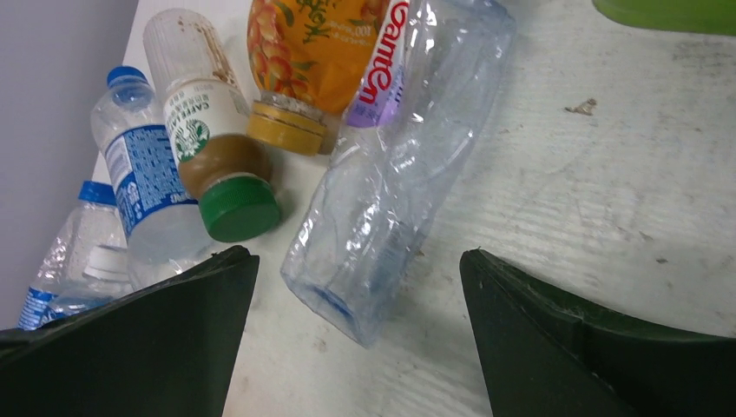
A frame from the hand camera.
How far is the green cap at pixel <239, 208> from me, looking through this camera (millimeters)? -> 196 mm
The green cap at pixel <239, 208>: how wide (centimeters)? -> 3.8 cm
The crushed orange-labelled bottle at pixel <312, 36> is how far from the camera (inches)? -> 6.8 in
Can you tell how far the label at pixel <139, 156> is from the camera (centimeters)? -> 23.9 cm
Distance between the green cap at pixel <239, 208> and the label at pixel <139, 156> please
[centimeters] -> 9.5 cm
